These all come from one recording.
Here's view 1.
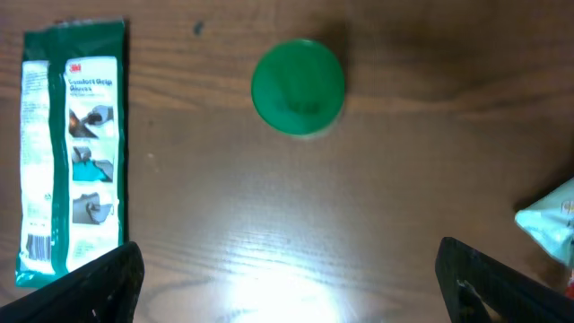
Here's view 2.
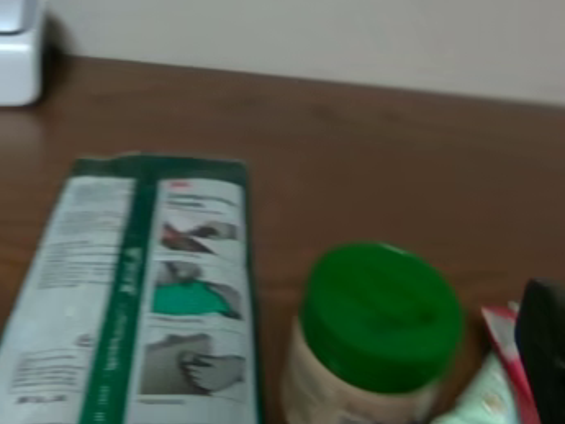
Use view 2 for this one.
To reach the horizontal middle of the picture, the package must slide right.
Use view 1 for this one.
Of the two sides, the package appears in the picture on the right.
